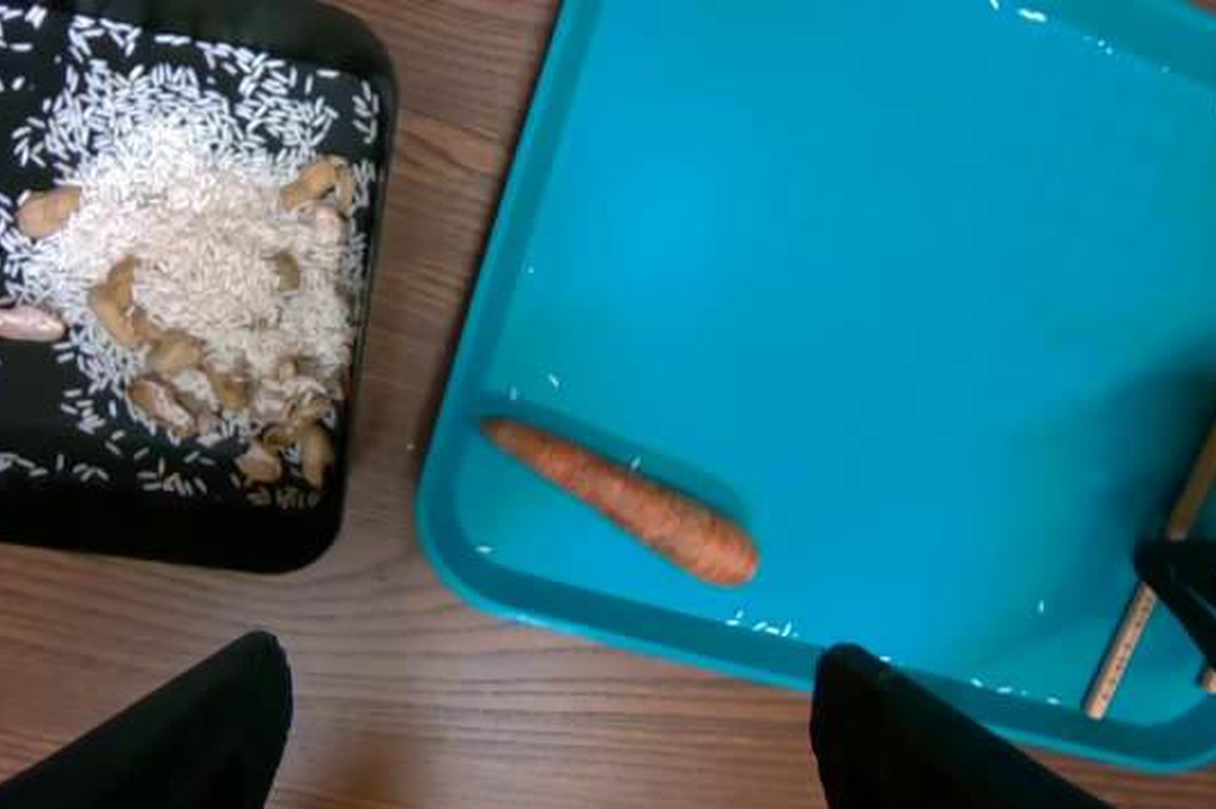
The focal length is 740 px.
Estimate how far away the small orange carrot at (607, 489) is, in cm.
29.4
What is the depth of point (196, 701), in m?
0.074
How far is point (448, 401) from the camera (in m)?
0.276
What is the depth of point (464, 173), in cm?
27.5
